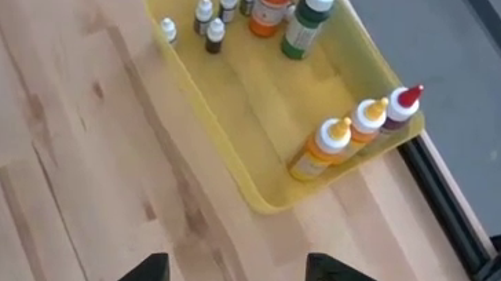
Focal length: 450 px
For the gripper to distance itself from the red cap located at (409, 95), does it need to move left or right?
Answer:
left
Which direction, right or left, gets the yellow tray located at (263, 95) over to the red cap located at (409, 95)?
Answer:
right
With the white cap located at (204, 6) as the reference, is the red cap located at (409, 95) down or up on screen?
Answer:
down
